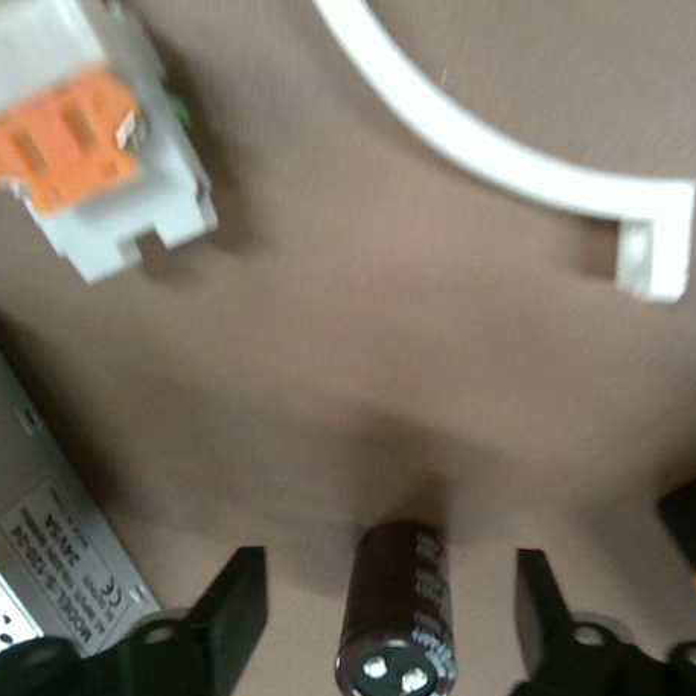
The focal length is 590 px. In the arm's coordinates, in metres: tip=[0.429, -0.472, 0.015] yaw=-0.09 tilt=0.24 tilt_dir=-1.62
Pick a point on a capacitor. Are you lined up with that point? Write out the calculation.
Capacitor: at (398, 619)
Where the gripper would land: (389, 595)
Offset right in the picture ~ 0.004 m
Offset up in the picture ~ 0.010 m (measured in the arm's xy plane; from this camera angle, the point appears below the landing spot)
Picture right, in the arm's axes = (cos(yaw), sin(yaw)) = (cos(-0.09), sin(-0.09)) = (0.996, -0.090)
Picture up, in the arm's axes = (-sin(yaw), cos(yaw)) = (0.090, 0.996)
Move = offset right * picture right + offset up * picture up = 0.004 * (0.996, -0.090) + 0.010 * (0.090, 0.996) = (0.005, 0.010) m
Target = tip + move = (0.429, -0.472) + (0.005, 0.010) = (0.434, -0.462) m
Distance to move = sqrt(0.005**2 + 0.010**2) = 0.011 m
Lined up (within 0.02 m)? 0.011 < 0.02, so yes
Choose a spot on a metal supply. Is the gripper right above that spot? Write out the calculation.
Metal supply: at (11, 564)
Where the gripper would land: (389, 595)
Offset right in the picture ~ -0.089 m
Offset up in the picture ~ 0.024 m
Picture right, in the arm's axes = (cos(yaw), sin(yaw)) = (cos(-0.09), sin(-0.09)) = (0.996, -0.090)
Picture up, in the arm's axes = (-sin(yaw), cos(yaw)) = (0.090, 0.996)
Move = offset right * picture right + offset up * picture up = -0.089 * (0.996, -0.090) + 0.024 * (0.090, 0.996) = (-0.086, 0.032) m
Target = tip + move = (0.429, -0.472) + (-0.086, 0.032) = (0.343, -0.440) m
Distance to move = sqrt((-0.086)**2 + 0.032**2) = 0.092 m
Lined up (within 0.02 m)? 0.092 >= 0.02, so no
